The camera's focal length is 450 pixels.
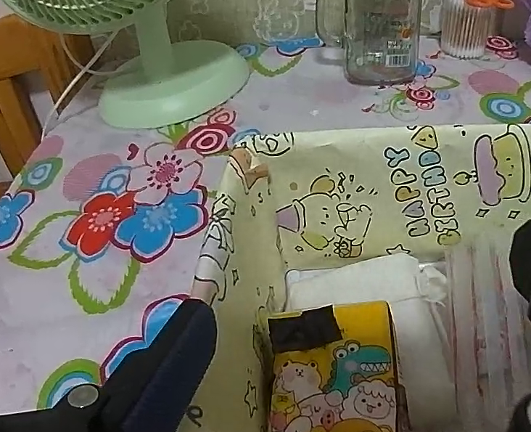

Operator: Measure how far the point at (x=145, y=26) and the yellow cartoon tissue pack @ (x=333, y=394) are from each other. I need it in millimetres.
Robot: It comes to 390 millimetres.
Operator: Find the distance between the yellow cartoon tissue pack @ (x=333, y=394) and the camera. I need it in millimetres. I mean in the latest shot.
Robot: That's 158 millimetres.
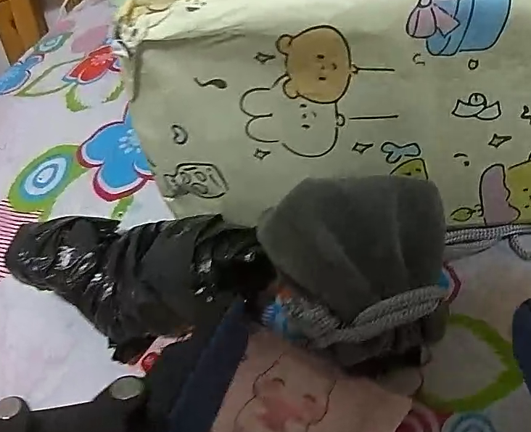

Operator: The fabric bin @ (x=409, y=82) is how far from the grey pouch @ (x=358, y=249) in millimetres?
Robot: Around 49 millimetres, point to point.
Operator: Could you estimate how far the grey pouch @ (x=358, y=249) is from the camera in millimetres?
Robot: About 119 millimetres.
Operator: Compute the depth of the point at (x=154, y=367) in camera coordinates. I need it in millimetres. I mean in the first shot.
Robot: I'd say 89 millimetres.
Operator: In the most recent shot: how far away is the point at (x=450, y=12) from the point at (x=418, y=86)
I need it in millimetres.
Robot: About 24 millimetres apart.
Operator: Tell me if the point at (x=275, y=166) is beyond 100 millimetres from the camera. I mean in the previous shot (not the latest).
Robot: Yep
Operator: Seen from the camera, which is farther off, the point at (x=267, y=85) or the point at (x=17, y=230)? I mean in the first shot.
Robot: The farther one is the point at (x=267, y=85).
